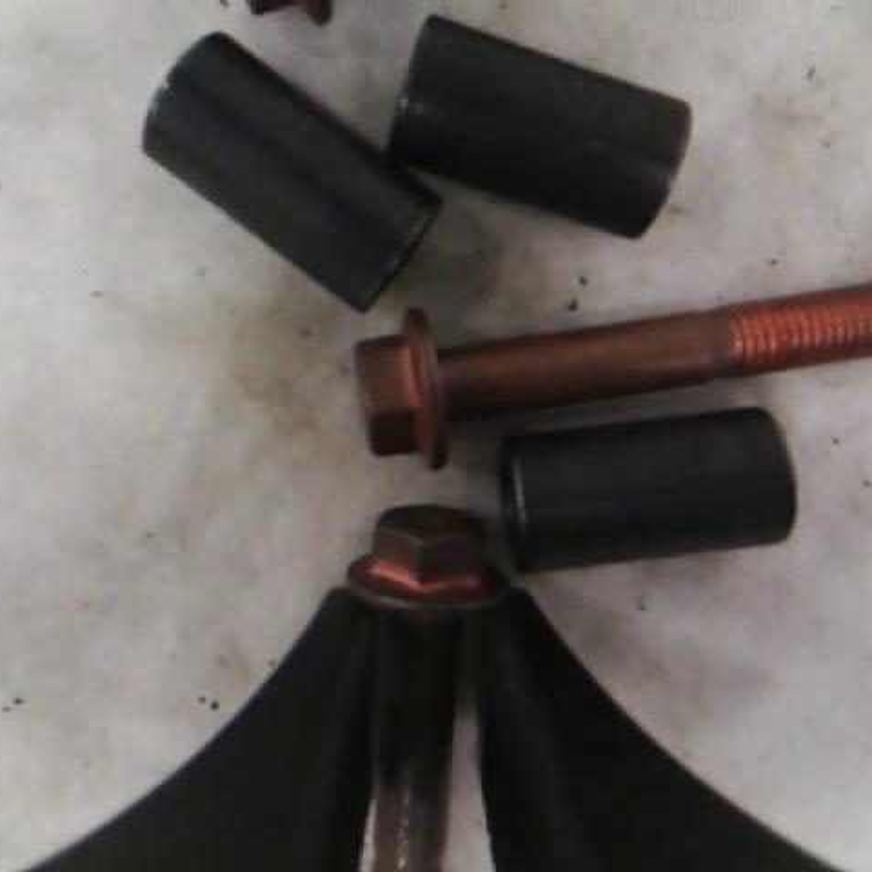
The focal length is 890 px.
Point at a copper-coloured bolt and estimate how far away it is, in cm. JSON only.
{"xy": [426, 554], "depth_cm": 10.7}
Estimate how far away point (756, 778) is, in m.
0.13
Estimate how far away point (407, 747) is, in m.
0.11
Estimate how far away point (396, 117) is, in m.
0.11
